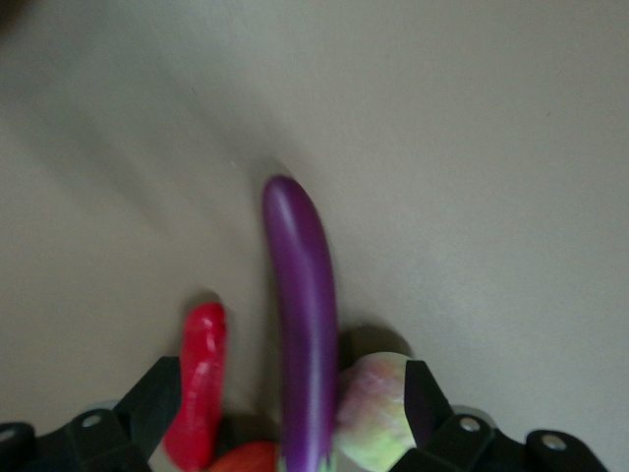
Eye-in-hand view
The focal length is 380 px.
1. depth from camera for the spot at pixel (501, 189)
About 26 centimetres from the camera.
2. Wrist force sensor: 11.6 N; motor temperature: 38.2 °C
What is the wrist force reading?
11.6 N
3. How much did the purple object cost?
The photo can't show what it cost.
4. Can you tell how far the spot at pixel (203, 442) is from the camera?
Somewhere near 27 centimetres.
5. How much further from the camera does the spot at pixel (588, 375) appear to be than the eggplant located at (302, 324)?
Looks like 7 centimetres.
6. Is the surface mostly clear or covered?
The surface is mostly clear.
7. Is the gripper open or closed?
It's open.
